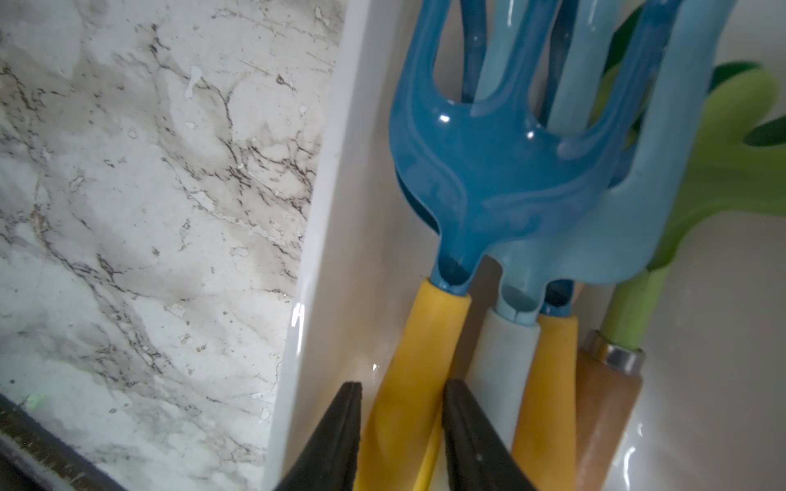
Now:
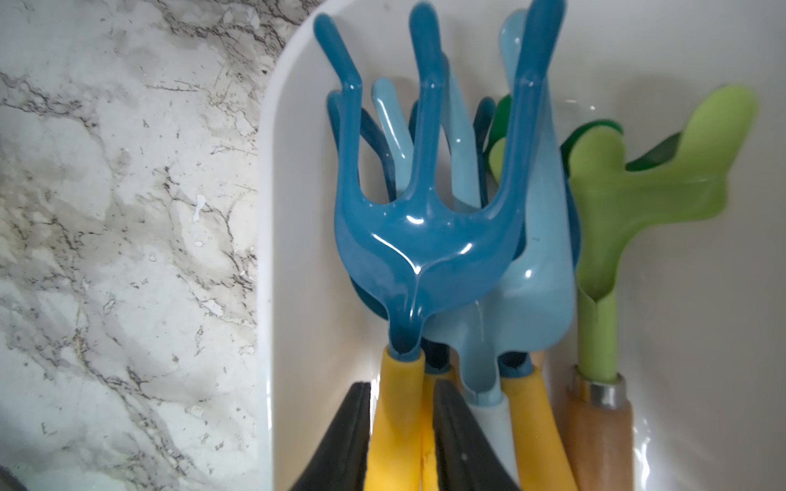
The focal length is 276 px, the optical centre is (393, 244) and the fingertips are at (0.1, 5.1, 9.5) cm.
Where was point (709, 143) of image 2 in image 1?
out of view
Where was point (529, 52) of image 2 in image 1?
out of view
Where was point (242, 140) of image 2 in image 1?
[252, 7]
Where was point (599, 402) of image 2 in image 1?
[617, 366]
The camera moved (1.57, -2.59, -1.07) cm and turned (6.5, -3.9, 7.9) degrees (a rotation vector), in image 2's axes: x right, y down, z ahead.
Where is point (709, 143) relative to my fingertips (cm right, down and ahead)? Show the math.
Match in image 1: out of view, so can't triangulate
Estimated depth ≈ 8.8 cm
Right of the camera ≈ 10.1 cm
Down from the camera ≈ -3.0 cm
Offset = (right, down, depth) - fingertips = (10.1, -3.0, 8.8) - (0.1, 5.1, 9.5) = (10.0, -8.1, -0.7) cm
Between the fingers? no
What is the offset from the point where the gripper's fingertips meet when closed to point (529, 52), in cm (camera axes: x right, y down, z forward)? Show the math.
Match in image 1: out of view, so can't triangulate
Estimated depth ≈ 8.5 cm
Right of the camera ≈ 4.2 cm
Down from the camera ≈ -5.5 cm
Offset = (right, down, depth) - fingertips = (4.2, -5.5, 8.5) - (0.1, 5.1, 9.5) = (4.1, -10.6, -1.0) cm
Between the fingers? no
